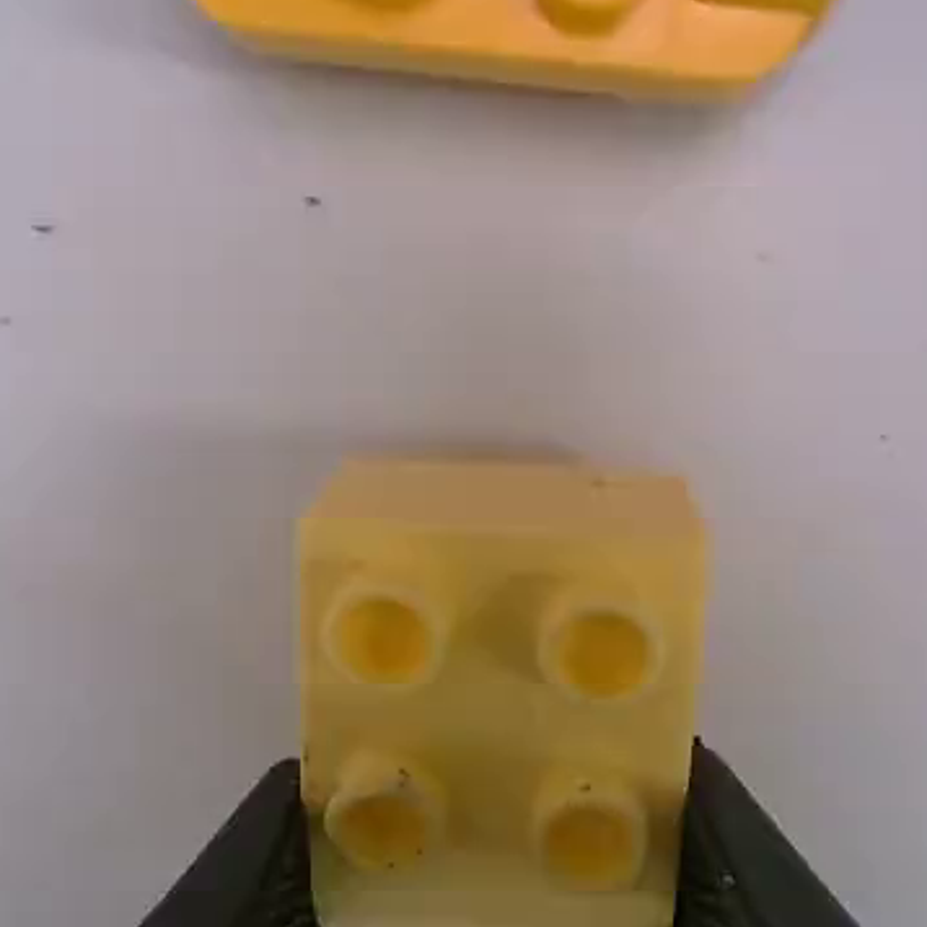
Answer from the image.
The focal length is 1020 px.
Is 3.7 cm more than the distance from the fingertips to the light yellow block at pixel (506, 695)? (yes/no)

yes

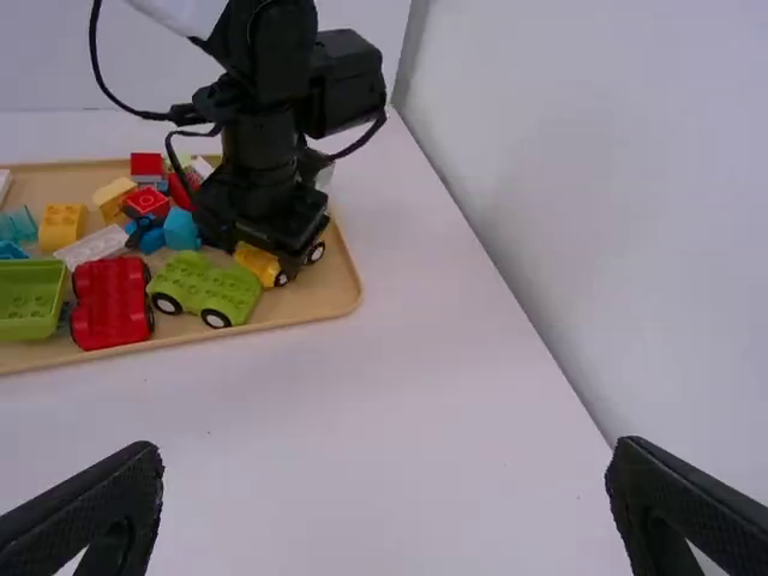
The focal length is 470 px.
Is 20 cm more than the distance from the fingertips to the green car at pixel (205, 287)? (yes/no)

no

